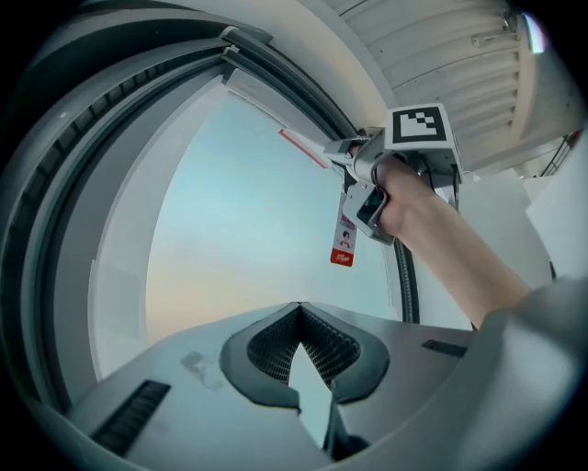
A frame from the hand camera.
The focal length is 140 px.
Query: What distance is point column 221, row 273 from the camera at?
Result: 13.4 cm.
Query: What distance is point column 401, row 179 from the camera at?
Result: 11.5 cm.
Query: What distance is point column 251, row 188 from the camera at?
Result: 18.4 cm.
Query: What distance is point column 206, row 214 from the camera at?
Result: 13.3 cm.
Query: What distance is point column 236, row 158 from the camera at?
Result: 17.6 cm.
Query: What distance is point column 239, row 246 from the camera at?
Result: 15.5 cm.
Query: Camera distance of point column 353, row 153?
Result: 16.0 cm.
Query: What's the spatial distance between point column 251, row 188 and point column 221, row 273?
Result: 11.8 cm.
